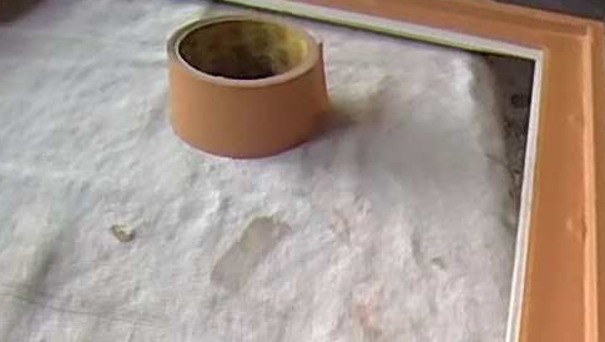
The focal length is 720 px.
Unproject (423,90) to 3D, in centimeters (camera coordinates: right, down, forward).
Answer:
(8.3, -5.5, 49.4)

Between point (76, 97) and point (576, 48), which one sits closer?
point (76, 97)

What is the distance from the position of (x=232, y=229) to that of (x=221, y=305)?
2.02 inches

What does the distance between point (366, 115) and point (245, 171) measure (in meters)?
0.099

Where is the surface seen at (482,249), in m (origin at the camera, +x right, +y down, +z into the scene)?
(0.093, 0.040, 0.373)

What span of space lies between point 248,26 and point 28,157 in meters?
0.156

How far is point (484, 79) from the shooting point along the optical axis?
0.508 m

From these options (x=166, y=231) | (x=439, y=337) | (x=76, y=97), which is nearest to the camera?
(x=439, y=337)

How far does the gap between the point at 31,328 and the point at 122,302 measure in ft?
0.129

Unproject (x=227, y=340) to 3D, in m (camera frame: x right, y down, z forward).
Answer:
(-0.033, 0.074, 0.317)

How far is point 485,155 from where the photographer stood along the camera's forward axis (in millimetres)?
441

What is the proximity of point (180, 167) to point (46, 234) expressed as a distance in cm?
8.5

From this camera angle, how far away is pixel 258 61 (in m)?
0.478

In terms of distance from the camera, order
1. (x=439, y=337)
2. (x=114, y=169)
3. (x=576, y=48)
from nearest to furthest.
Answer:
(x=439, y=337) → (x=114, y=169) → (x=576, y=48)

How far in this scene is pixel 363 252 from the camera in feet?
1.192

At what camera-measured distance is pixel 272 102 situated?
16.10 inches

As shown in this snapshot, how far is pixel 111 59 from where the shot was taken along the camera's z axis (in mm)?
508

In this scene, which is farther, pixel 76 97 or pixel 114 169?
pixel 76 97

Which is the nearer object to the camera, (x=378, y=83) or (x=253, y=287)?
(x=253, y=287)

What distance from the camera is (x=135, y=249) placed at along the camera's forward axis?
357mm

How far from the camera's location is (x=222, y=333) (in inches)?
12.60

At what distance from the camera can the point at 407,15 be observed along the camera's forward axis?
54.8 cm

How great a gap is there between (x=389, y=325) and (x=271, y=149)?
147 mm
